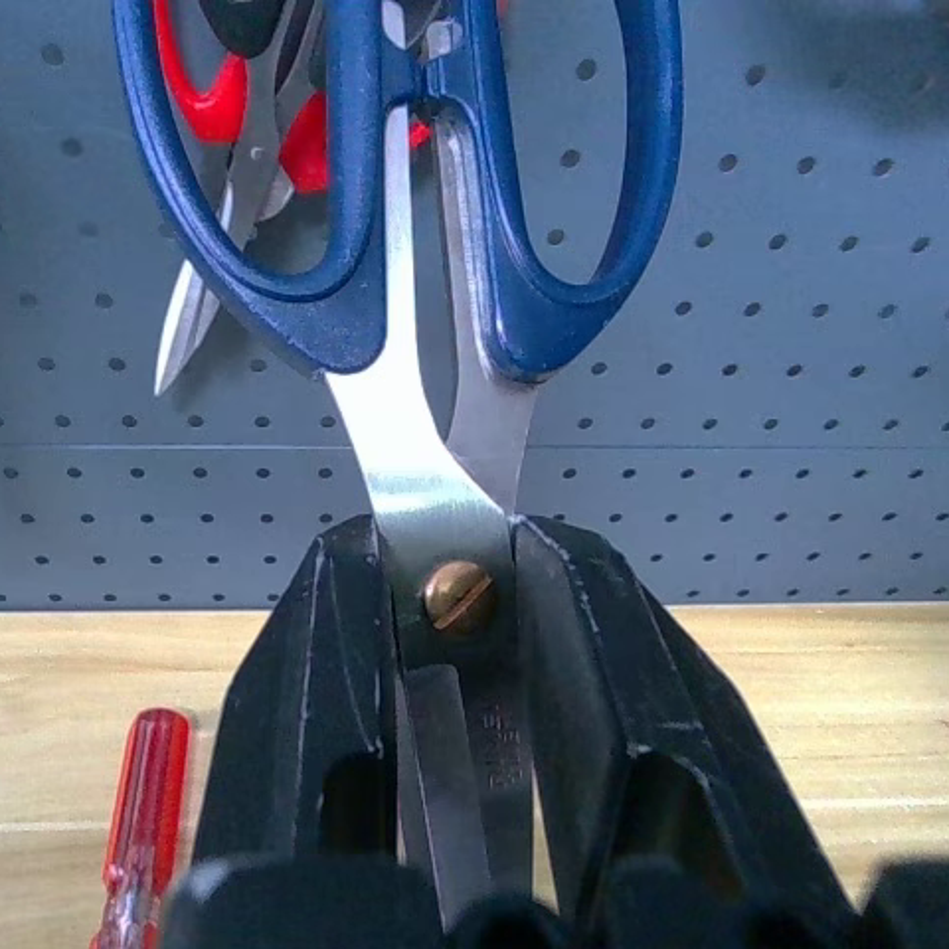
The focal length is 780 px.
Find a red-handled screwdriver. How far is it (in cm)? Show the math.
Position in the image: (155, 762)
Edge pixels: (114, 825), (176, 835)
Size in the image = √((176 - 114)² + (835 - 825)²) = 63 px
Actual size ≈ 2.2 cm
Depth = focal length · actual size / size in the image = 780 · 2.2 / 63 = 27.2 cm
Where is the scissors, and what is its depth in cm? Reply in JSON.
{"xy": [339, 317], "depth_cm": 9.5}
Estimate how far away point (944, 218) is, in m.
0.247
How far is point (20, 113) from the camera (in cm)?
21.8
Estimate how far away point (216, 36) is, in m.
0.195
